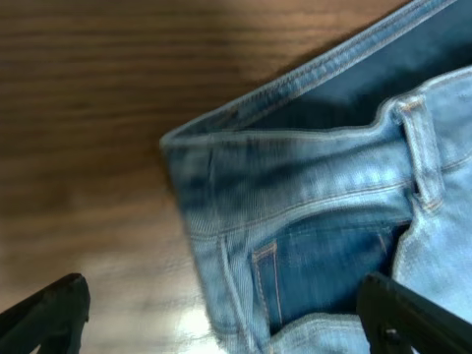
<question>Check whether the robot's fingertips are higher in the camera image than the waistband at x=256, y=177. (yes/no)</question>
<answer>No.</answer>
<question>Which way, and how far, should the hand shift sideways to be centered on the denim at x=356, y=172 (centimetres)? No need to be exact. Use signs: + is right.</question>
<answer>6</answer>
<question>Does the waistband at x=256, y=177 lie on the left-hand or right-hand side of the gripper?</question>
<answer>right</answer>
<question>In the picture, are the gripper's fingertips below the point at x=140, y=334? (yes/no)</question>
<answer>No.</answer>
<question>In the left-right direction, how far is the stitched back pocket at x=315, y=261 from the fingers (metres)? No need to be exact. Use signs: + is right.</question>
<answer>0.04</answer>
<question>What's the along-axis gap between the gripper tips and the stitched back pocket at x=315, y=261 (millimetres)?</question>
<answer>40</answer>
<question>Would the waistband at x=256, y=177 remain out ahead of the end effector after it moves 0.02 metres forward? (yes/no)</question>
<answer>Yes.</answer>
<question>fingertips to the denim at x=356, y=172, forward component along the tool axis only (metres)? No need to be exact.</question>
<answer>0.05</answer>
